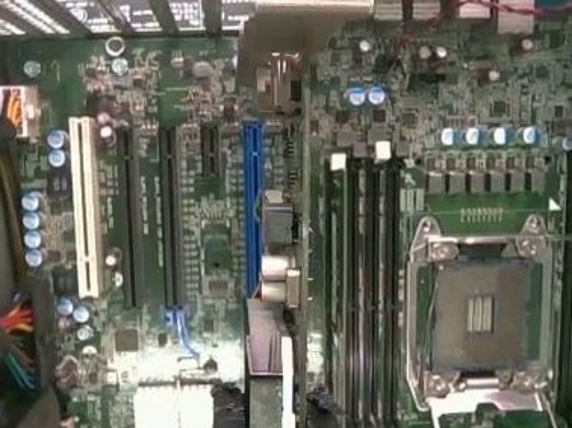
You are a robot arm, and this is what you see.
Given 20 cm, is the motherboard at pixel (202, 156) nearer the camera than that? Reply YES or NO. NO
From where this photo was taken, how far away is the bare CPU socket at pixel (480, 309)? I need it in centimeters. Roughly 31.4 cm.
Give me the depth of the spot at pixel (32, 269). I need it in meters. Depth: 0.288 m.
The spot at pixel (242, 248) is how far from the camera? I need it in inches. About 11.8 in.
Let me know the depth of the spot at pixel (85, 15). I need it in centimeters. Roughly 24.1 cm from the viewpoint.
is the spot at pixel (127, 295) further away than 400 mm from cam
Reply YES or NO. NO
